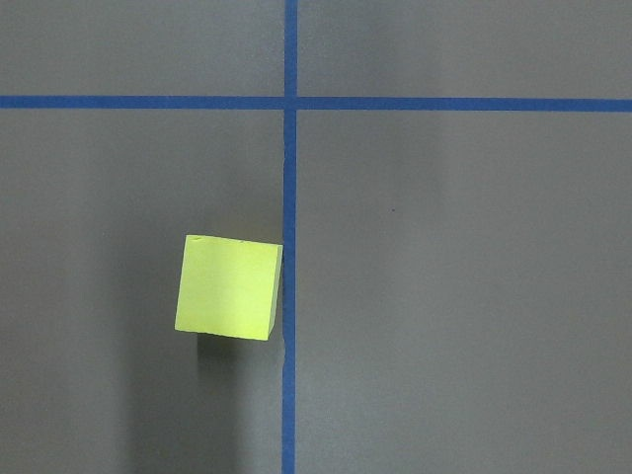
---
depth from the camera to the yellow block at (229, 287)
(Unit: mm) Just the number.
295

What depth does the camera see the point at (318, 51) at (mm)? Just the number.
357

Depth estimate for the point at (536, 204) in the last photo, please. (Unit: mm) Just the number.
360

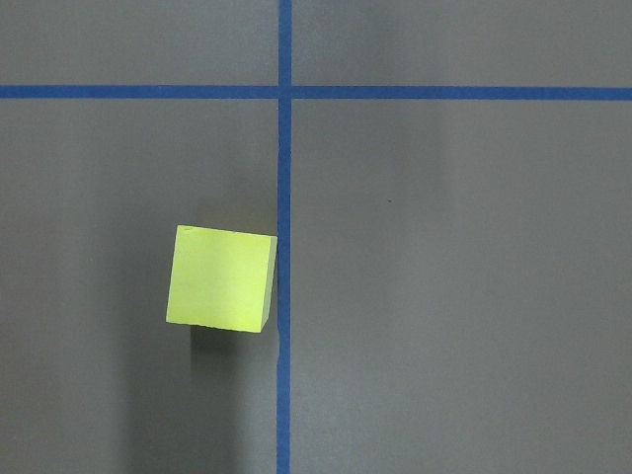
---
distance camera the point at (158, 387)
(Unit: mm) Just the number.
349

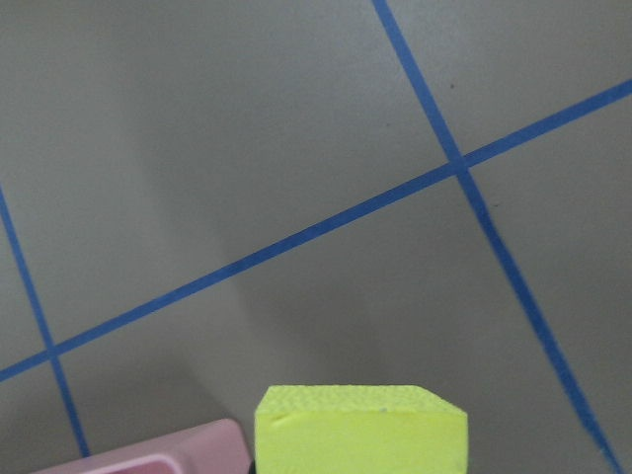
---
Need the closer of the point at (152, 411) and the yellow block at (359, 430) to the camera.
yellow block at (359, 430)

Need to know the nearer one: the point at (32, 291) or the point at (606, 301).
point at (606, 301)

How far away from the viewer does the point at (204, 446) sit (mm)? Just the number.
302

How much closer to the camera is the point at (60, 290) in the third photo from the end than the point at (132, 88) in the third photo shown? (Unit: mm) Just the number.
60

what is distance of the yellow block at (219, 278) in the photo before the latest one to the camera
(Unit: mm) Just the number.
289

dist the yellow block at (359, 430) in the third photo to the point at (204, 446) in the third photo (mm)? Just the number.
214

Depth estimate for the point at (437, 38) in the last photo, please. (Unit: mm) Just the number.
348

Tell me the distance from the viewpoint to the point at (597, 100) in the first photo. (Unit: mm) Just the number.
361

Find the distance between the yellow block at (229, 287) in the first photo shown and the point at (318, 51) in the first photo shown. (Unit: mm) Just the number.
198

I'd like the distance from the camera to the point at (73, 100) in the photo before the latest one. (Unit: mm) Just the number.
349

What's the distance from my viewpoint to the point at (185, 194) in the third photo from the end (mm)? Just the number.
355

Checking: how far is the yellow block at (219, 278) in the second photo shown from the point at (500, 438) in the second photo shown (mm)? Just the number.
250

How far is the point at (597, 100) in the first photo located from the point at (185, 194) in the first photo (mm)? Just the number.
334

